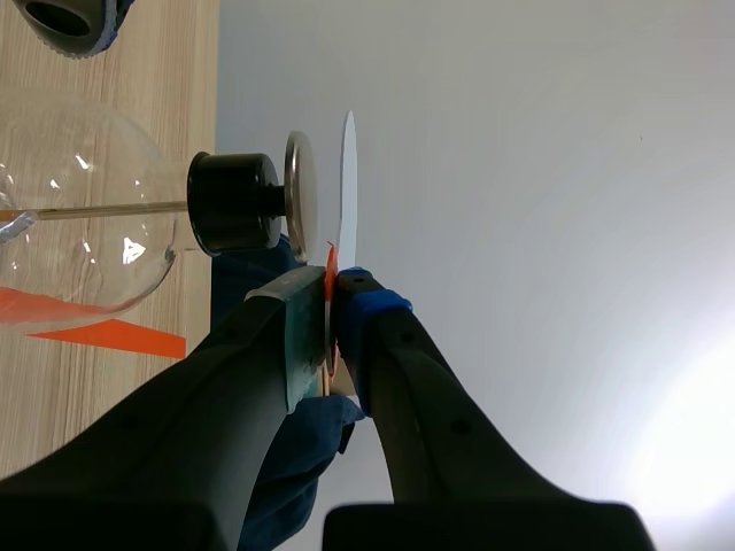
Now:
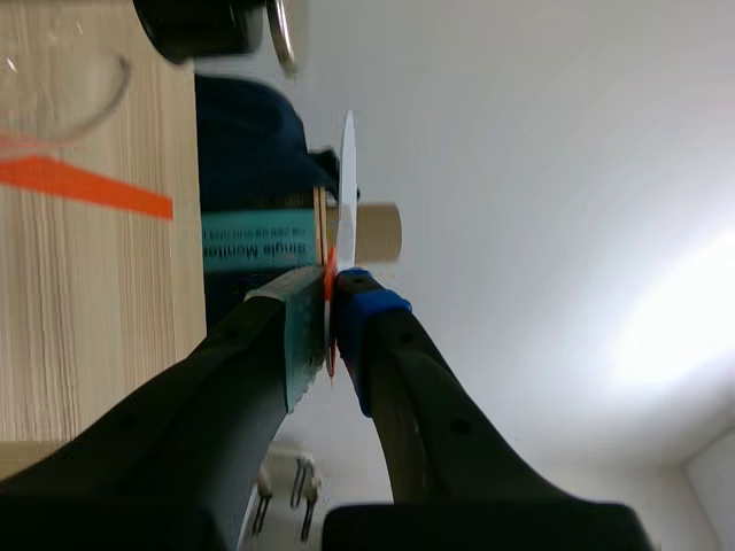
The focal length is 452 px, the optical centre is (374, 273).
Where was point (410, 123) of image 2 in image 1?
[404, 254]
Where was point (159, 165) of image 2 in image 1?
[176, 310]
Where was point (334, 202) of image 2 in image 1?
hidden
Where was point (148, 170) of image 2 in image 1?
[167, 315]
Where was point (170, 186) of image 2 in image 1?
[185, 327]
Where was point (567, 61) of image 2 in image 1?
[542, 196]
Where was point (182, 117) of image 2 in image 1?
[198, 265]
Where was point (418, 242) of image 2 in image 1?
hidden
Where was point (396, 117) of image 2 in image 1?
[391, 249]
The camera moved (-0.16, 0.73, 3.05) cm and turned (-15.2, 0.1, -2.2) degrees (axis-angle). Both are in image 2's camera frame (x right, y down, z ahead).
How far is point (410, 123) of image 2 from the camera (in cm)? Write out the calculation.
In image 1: (404, 254)
Lens distortion: small
Corrected for the turn = (404, 254) rotated by (15.2, -0.1, 2.2) degrees = (408, 131)
Parallax in y = 131 - 123 = 8 px, too small to triangulate
Depth by eye ≈ 86.8 cm
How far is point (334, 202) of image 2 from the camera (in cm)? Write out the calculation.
In image 1: hidden, so can't triangulate
Depth by eye ≈ 54.8 cm
